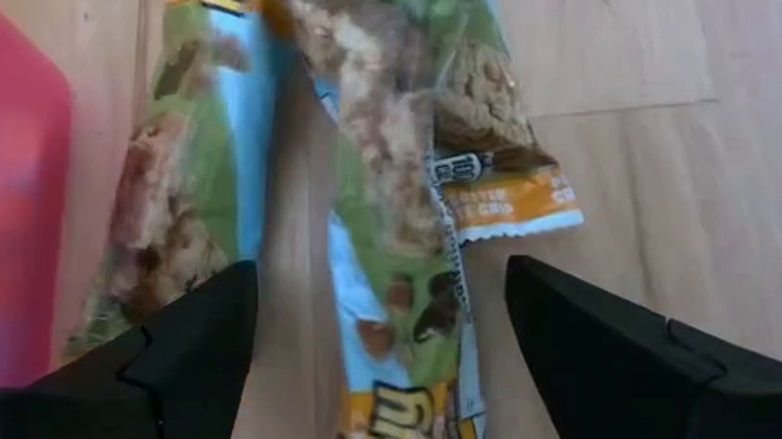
What's the depth of the green-and-orange granola bar at pixel (398, 237) in this frame? -> 10 cm.
From the camera's perspective on the wrist, up or down to point at the green-and-orange granola bar at pixel (398, 237)? -> Up.
